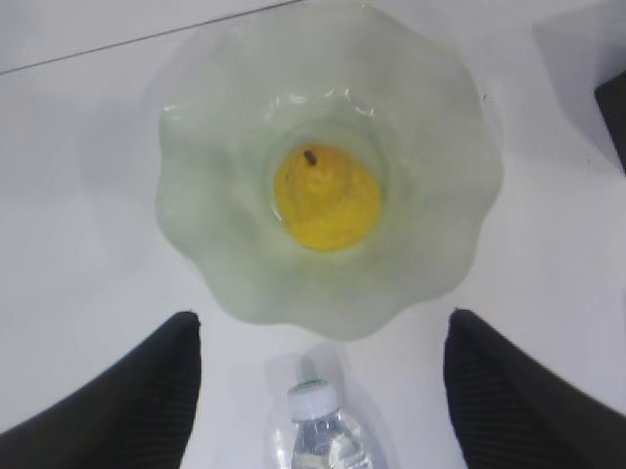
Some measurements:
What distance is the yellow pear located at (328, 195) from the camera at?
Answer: 0.307 metres
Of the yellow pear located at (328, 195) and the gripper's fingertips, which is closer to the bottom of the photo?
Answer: the gripper's fingertips
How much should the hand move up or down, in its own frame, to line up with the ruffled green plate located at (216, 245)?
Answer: down: 0.071 metres
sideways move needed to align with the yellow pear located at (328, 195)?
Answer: right: 0.006 metres
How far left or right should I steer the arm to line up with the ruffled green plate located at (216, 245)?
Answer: left: 0.074 metres
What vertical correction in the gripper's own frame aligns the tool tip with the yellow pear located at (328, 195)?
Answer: down: 0.024 metres
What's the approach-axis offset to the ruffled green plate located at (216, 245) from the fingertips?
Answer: 0.217 metres
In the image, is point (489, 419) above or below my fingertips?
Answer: below
